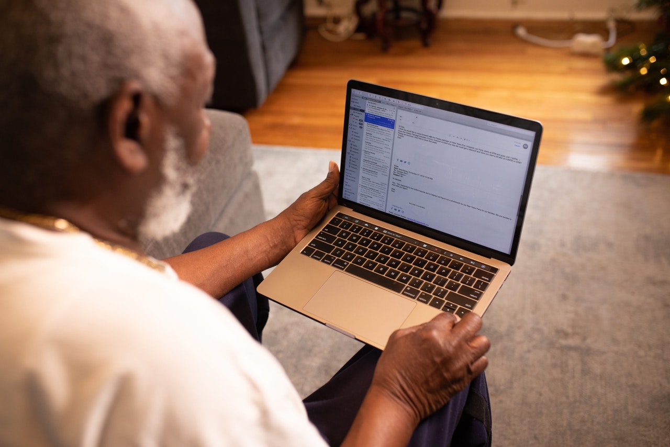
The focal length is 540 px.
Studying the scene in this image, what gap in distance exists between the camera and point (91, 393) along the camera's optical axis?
479mm

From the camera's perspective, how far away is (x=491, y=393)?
55.7 inches

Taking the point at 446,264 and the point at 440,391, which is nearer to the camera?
the point at 440,391

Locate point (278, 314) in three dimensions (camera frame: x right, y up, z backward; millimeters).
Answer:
(-173, -277, -1650)

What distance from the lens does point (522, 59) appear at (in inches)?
118

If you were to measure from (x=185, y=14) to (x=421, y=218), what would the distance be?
65 centimetres

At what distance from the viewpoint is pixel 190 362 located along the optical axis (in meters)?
0.52

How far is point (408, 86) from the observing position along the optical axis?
2.85m

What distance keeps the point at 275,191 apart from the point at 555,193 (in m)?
1.08

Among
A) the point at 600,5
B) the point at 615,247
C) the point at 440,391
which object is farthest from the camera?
the point at 600,5

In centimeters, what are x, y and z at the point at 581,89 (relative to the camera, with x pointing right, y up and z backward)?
(123, 67, -271)

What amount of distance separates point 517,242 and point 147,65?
70 cm

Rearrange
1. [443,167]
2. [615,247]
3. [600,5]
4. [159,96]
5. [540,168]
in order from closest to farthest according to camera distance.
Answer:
[159,96] → [443,167] → [615,247] → [540,168] → [600,5]

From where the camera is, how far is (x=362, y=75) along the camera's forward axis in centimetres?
299

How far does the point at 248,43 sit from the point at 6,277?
215cm

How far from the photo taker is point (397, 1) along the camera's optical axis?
3.35m

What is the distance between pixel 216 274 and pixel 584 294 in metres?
1.16

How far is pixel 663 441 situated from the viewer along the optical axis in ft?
4.14

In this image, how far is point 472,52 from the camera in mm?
3131

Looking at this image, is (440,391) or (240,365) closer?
(240,365)

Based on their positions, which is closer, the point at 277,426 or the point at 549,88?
the point at 277,426

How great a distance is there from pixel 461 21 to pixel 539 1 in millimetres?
476

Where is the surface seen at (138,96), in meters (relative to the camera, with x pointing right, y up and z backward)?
(-0.19, 0.12, -0.52)
